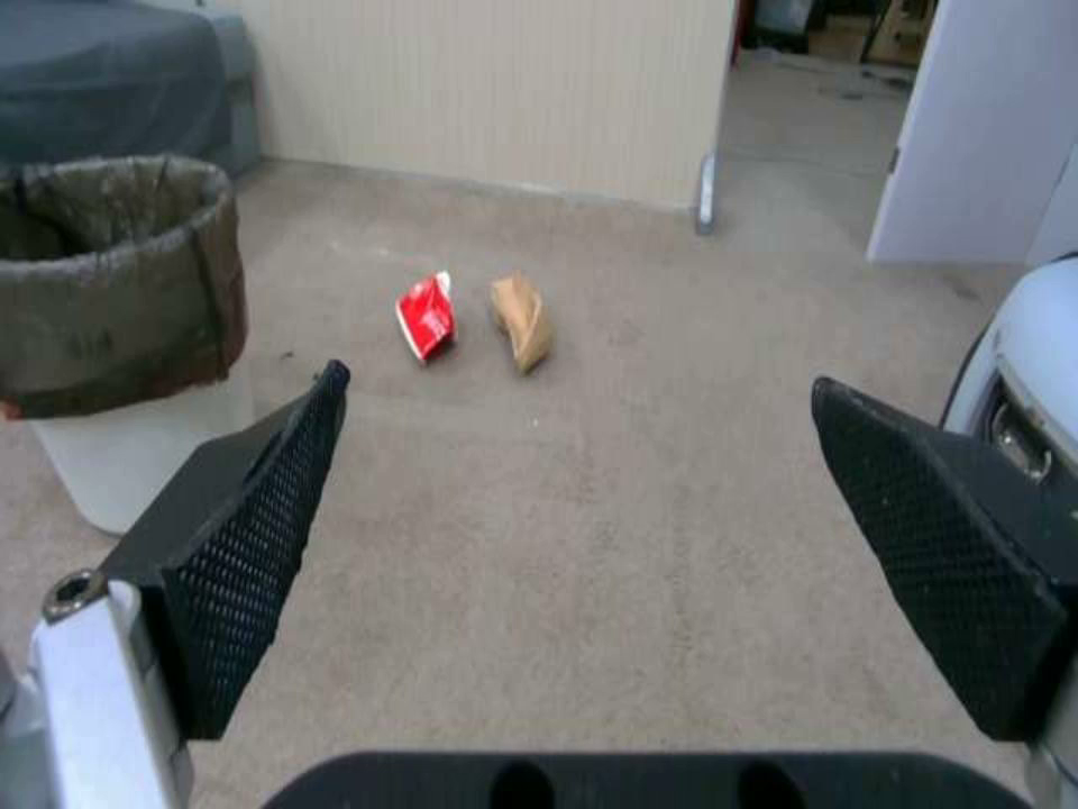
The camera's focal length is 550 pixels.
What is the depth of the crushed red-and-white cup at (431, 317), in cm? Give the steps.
Actual size ~ 9.1 cm
Edges: (402, 330), (452, 309)
Size in the image = sqrt((452 - 402)**2 + (330 - 309)**2) = 54 px
Distance from the camera = focal length * actual size / size in the image = 550 * 9.1 / 54 = 92.7 cm
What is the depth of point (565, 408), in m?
0.832
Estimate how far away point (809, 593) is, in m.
0.614
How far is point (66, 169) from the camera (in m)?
0.619
